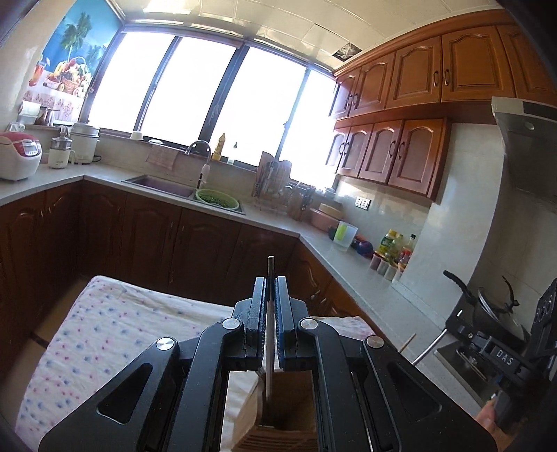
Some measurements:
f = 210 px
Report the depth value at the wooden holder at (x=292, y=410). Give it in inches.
Somewhere near 7.9 inches.
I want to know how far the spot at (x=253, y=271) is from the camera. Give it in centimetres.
I'd say 133.8 centimetres.
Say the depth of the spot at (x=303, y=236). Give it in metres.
1.278 metres.
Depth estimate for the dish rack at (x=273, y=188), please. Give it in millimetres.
Looks like 1556 millimetres.
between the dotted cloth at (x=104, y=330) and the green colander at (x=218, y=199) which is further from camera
The green colander, it's more distant.
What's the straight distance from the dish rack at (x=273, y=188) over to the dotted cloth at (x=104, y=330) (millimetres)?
That's roughly 1409 millimetres.
